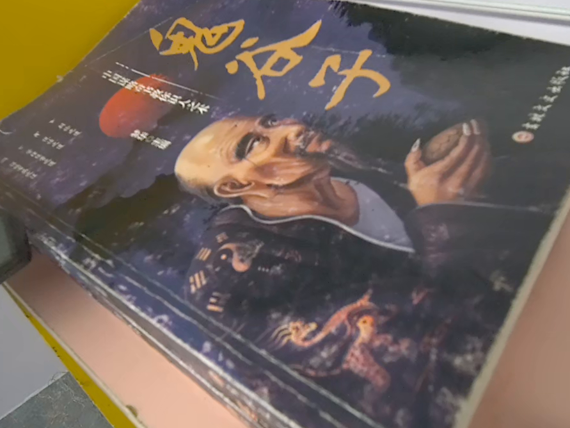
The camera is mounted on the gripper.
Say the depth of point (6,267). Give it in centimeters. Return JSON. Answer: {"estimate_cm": 13.2}
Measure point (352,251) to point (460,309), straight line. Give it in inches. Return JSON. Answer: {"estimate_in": 1.1}
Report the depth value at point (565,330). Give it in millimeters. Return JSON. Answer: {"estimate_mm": 132}
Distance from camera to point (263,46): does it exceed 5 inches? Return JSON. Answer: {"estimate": true}
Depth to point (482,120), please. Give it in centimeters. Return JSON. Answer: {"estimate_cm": 12.6}
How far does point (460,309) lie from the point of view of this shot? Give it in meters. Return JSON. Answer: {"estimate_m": 0.090}
